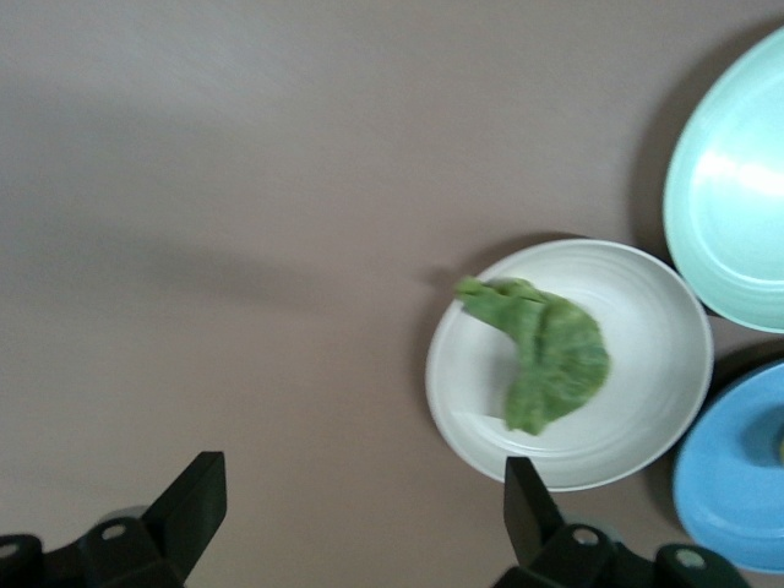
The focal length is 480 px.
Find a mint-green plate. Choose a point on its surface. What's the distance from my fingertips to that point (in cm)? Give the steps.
Where the fingertips would meet: at (366, 478), depth ~ 16.4 cm
Mint-green plate: at (725, 177), depth ~ 30.3 cm
Forward = object depth - fingertip depth = 30.3 - 16.4 = 13.9 cm
Right of the fingertips ~ 22.3 cm
Down from the fingertips ~ -14.1 cm
Total distance = sqrt(forward**2 + right**2 + down**2) = sqrt(13.9**2 + 22.3**2 + (-14.1)**2) = 29.8 cm
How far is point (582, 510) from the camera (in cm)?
39.8
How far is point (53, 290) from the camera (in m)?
0.348
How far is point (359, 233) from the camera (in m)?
0.330
